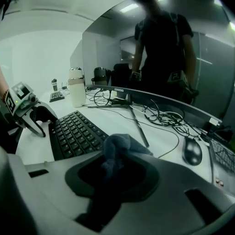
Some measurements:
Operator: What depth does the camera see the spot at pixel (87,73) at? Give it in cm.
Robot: 39.0 cm
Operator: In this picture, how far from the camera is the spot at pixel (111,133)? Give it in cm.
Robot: 20.0 cm
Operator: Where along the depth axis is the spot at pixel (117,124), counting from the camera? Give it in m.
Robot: 0.242 m
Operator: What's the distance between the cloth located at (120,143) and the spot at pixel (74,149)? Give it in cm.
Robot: 9.6 cm
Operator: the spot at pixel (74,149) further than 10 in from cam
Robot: nope
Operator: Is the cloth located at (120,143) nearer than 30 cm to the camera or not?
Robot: yep
